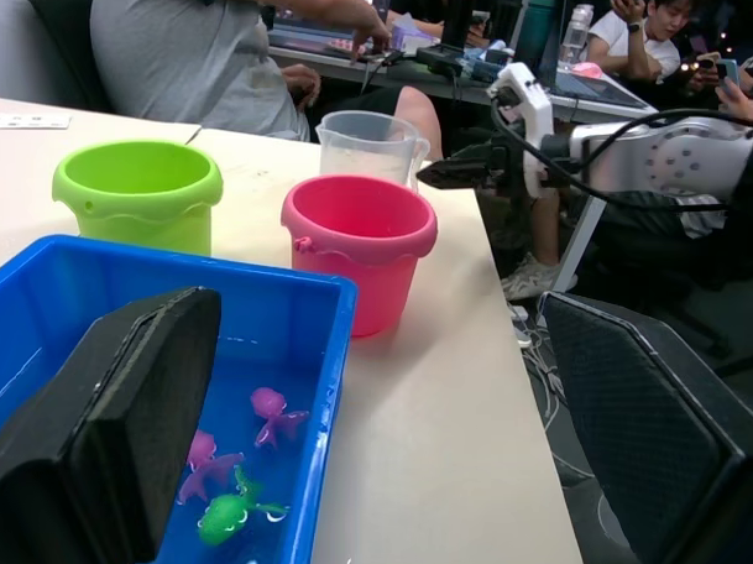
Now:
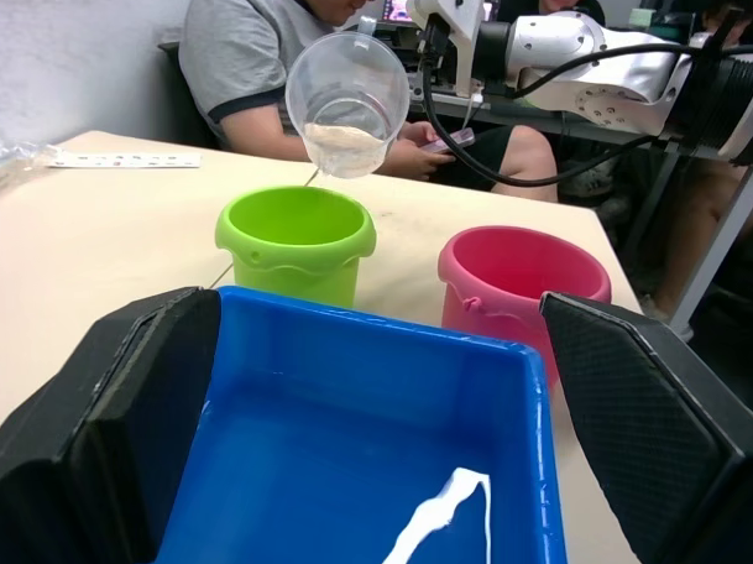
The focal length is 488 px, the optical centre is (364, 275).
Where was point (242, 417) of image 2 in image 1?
hidden
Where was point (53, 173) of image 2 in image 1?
out of view
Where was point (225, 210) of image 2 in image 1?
[62, 164]
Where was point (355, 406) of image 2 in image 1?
hidden
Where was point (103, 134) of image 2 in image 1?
out of view
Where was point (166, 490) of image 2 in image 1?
on the gripper
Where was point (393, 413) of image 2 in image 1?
[232, 349]
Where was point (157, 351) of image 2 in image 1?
on the gripper
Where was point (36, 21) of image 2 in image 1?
out of view
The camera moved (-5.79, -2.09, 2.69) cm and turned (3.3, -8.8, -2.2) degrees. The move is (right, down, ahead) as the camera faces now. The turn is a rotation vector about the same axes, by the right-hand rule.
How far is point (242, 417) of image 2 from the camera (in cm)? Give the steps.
Same point in image 1: hidden, so can't triangulate
Depth ≈ 30.2 cm
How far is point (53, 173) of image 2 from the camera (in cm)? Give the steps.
Same point in image 1: out of view, so can't triangulate
Depth ≈ 70.0 cm
